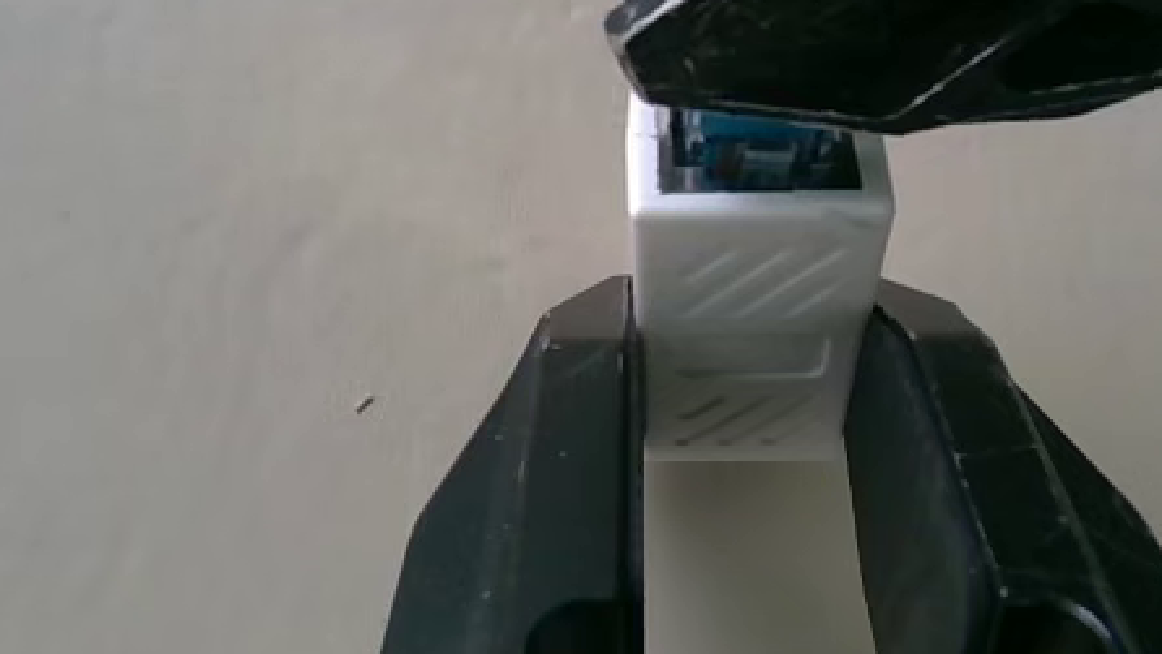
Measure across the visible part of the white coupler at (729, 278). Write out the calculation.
Actual size ≈ 1.9 cm
Edges: (634, 278), (876, 278)
Size in the image = 876 - 634 = 242 px
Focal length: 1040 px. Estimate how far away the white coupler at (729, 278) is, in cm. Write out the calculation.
Depth = focal length · actual size / size in the image = 1040 · 1.9 / 242 = 8.2 cm
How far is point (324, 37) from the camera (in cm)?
11.7
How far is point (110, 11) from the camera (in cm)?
11.5
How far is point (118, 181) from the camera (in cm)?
10.9
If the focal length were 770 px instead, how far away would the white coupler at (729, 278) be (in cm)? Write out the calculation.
Depth = focal length · actual size / size in the image = 770 · 1.9 / 242 = 6.0 cm
